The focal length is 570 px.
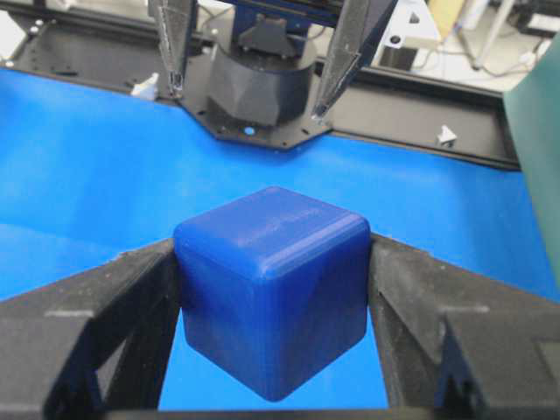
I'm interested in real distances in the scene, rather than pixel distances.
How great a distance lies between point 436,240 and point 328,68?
423mm

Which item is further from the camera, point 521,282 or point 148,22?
point 148,22

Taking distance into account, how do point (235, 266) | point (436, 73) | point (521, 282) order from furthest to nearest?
point (436, 73)
point (521, 282)
point (235, 266)

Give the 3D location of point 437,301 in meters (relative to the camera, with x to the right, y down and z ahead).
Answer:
(0.027, 0.014, 0.096)

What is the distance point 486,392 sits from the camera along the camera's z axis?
78 mm

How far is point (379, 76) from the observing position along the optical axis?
2.717 ft

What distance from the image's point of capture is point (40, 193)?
0.575m

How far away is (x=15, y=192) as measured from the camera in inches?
22.41

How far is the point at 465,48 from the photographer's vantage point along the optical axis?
219.7 centimetres

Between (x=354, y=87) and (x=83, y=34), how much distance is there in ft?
1.267

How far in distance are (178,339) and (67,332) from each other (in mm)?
431

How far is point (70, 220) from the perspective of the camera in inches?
22.09

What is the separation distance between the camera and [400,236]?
0.632 metres

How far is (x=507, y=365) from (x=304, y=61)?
0.620m

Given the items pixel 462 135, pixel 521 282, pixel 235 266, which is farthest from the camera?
pixel 462 135

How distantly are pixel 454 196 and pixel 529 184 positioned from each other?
112mm

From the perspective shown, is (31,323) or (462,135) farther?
(462,135)

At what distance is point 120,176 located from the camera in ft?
2.004

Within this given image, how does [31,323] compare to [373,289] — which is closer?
[31,323]

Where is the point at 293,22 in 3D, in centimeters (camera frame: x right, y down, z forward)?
(1.8, -21.8, 63.6)

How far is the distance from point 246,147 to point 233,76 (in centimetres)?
8.3

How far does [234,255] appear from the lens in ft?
0.413

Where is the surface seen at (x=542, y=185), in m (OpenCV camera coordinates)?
(0.329, -0.040, 0.703)
